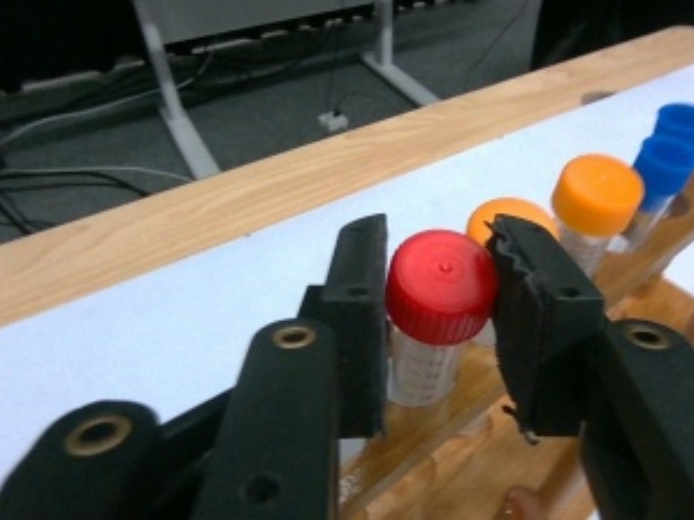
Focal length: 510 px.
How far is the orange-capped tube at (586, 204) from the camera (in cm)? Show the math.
True size ≈ 1.9 cm
Edge pixels: (558, 185), (620, 229)
Apparent size = √((620 − 558)² + (229 − 185)²) = 76 px
Distance = focal length × true size ÷ apparent size = 510 × 1.9 ÷ 76 = 12.8 cm
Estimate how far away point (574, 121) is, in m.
0.399
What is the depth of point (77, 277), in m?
0.298
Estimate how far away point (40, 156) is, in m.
1.461
